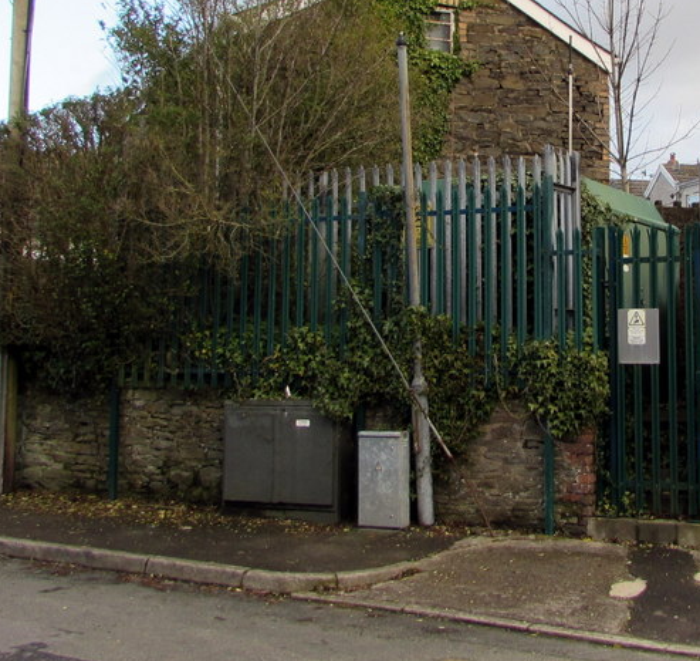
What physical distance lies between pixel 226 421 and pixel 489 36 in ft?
33.8

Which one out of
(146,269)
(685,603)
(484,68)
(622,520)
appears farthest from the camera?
(484,68)

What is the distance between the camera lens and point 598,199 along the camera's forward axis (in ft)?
31.9

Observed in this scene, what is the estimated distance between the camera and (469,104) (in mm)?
16328

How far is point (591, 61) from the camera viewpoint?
55.5ft

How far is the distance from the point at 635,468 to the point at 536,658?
10.8 ft

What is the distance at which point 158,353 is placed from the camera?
1024 centimetres

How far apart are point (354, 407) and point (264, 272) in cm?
186

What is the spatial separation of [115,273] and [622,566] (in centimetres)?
592

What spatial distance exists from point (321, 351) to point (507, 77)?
9.14m

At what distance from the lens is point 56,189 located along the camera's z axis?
32.0ft

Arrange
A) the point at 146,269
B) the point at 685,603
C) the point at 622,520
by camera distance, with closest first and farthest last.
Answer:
the point at 685,603, the point at 622,520, the point at 146,269

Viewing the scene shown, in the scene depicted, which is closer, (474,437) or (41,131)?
(474,437)

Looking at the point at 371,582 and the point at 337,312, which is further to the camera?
the point at 337,312

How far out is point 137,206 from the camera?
9468 millimetres

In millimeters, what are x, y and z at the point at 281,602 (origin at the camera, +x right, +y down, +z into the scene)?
(-503, 2001, 6812)

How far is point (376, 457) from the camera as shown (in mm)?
8642

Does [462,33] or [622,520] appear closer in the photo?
[622,520]

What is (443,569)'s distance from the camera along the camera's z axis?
733 cm

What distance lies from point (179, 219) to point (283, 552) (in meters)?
3.40

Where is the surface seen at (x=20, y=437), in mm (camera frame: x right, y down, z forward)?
(-3977, 1285, 11128)

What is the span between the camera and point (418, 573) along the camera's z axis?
7.30 metres

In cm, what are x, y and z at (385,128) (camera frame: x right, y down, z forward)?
(44, -247, 1123)
